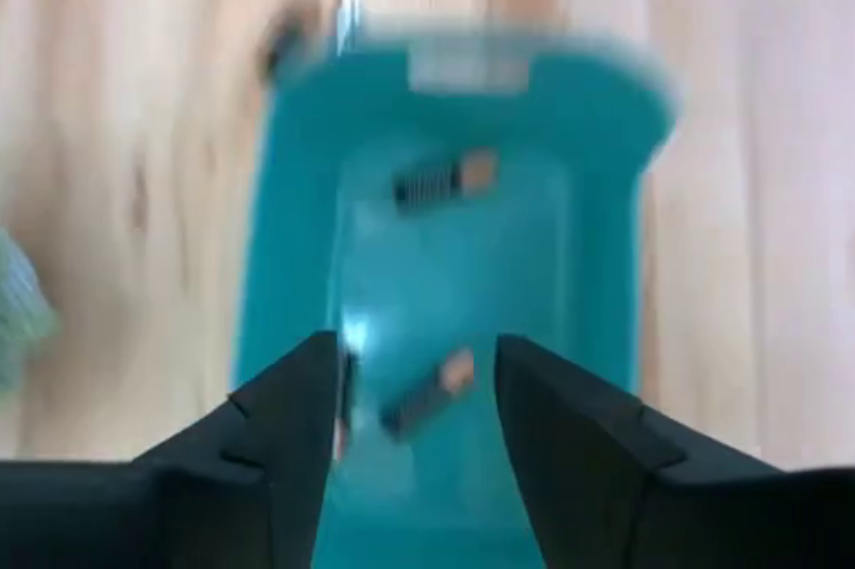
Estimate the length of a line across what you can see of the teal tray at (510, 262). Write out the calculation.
Actual size: about 14.6 cm
Edges: (246, 279), (637, 326)
Apparent size = sqrt((637 - 246)^2 + (326 - 279)^2) = 394 px
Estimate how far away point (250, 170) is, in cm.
28.4
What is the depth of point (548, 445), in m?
0.080
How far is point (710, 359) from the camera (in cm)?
25.2
